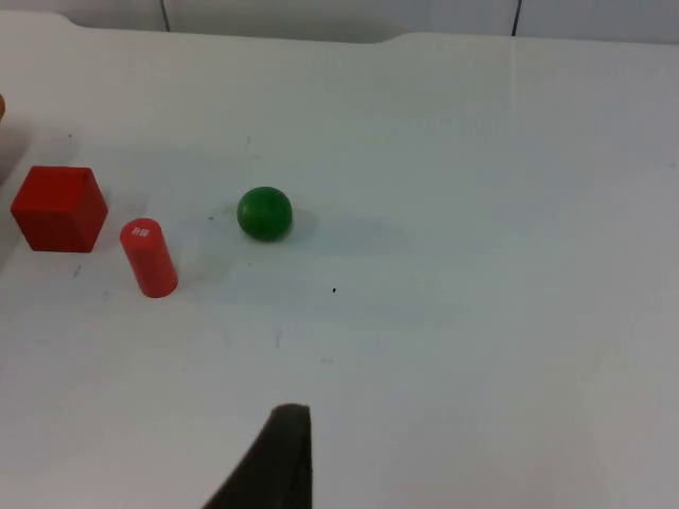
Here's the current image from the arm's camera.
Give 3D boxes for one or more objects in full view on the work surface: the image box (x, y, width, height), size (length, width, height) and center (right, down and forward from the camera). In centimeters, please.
1. red cylinder: [120, 218, 58, 80], [2.8, 2.3, 6.1], [-13.9, 0.6, 48.2] cm
2. green ball: [237, 187, 56, 55], [4.2, 3.1, 3.8], [-6.0, -2.7, 52.5] cm

